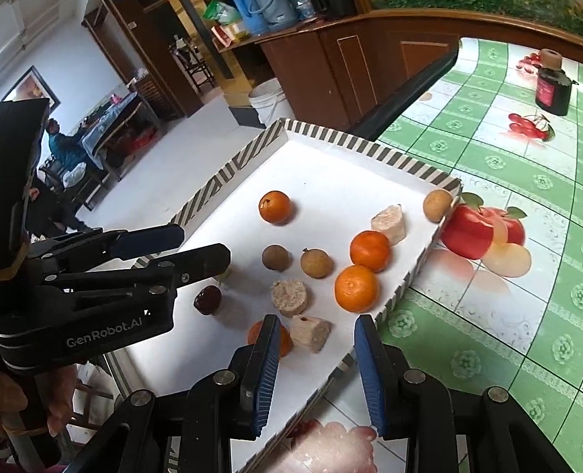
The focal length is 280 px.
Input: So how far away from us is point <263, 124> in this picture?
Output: 186.5 cm.
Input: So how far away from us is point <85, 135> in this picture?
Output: 259.3 cm.
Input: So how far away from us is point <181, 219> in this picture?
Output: 28.8 cm.
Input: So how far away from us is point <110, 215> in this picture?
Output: 248.5 cm.
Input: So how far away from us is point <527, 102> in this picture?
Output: 26.8 cm.
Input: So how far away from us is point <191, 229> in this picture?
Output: 30.5 cm.
